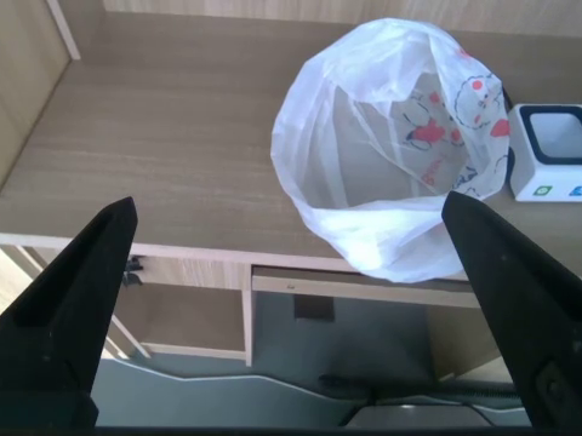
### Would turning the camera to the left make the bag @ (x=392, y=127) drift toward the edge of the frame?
yes

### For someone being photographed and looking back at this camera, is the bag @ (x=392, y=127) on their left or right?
left

